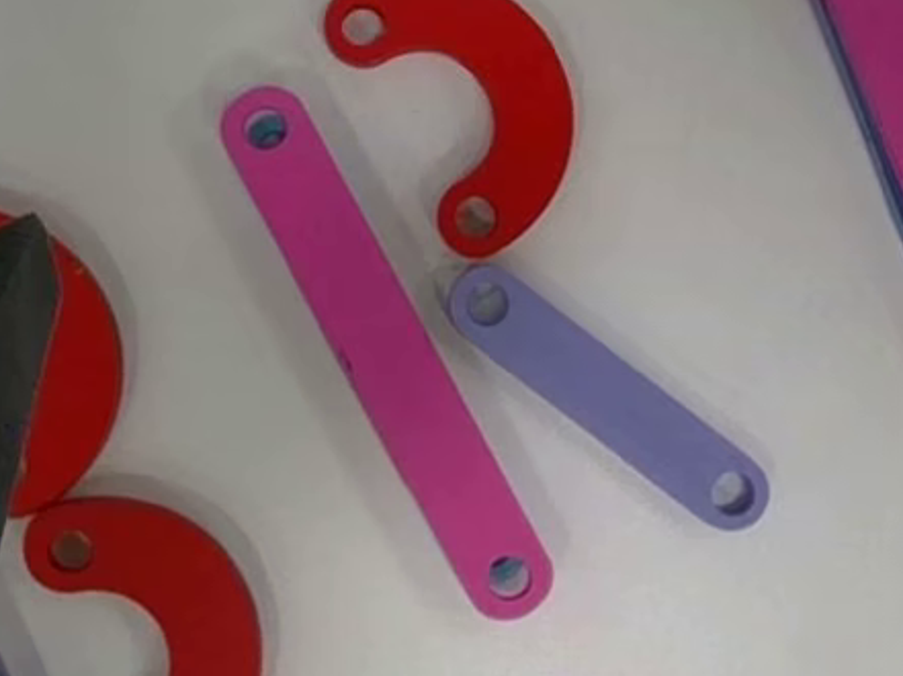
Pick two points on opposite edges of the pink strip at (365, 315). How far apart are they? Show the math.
Physical size: about 13.1 cm
Edge pixels: (246, 94), (525, 612)
Apparent size = sqrt((525 - 246)^2 + (612 - 94)^2) = 588 px
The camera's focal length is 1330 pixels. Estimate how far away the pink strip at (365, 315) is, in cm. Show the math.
Distance = focal length * physical size / apparent size = 1330 * 13.1 / 588 = 29.6 cm
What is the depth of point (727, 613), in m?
0.307
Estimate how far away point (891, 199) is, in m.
0.315
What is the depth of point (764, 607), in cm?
30.8
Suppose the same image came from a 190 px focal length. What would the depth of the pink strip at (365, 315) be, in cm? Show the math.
Distance = focal length * physical size / apparent size = 190 * 13.1 / 588 = 4.2 cm
